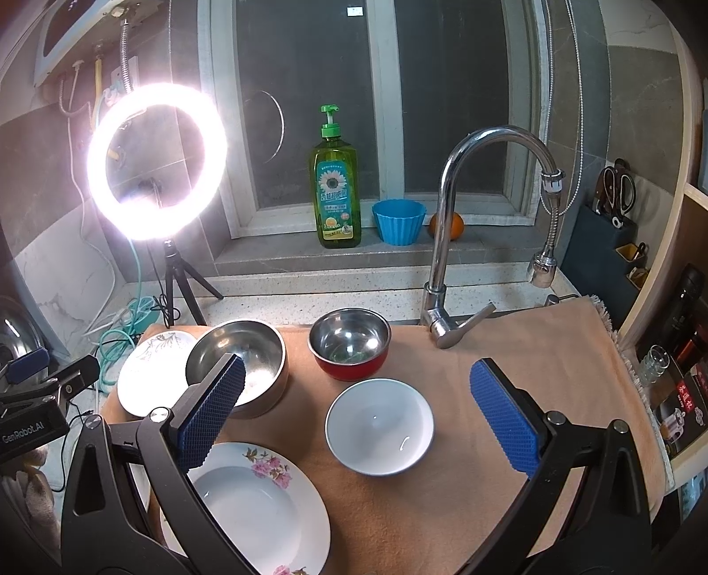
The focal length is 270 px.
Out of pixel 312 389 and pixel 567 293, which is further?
pixel 567 293

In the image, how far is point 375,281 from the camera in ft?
1.83

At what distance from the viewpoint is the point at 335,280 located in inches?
21.97

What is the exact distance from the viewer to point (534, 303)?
0.49 meters

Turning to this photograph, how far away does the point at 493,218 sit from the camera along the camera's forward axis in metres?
0.60

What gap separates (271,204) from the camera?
2.024 ft

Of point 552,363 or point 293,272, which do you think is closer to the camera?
point 552,363

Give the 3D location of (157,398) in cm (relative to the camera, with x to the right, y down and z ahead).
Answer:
(-30.9, 18.6, 31.7)

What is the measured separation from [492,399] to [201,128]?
0.48m

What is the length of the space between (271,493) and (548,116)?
0.85 m

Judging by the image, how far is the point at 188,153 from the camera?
0.41m

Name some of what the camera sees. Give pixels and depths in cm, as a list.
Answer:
- soap bottle (336, 195): 48.5 cm
- white bowl (379, 431): 26.8 cm
- steel bowl (259, 362): 34.3 cm
- blue cup (398, 220): 50.5 cm
- faucet (440, 264): 37.0 cm
- red bowl (350, 342): 38.5 cm

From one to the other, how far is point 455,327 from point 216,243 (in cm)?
52.3

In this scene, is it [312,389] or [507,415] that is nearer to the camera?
[507,415]

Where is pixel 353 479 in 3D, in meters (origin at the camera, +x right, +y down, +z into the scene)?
(0.000, 0.218, 0.240)

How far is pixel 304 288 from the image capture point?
1.865ft

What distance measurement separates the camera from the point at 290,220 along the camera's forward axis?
2.037 ft

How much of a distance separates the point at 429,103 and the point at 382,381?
54.8 cm
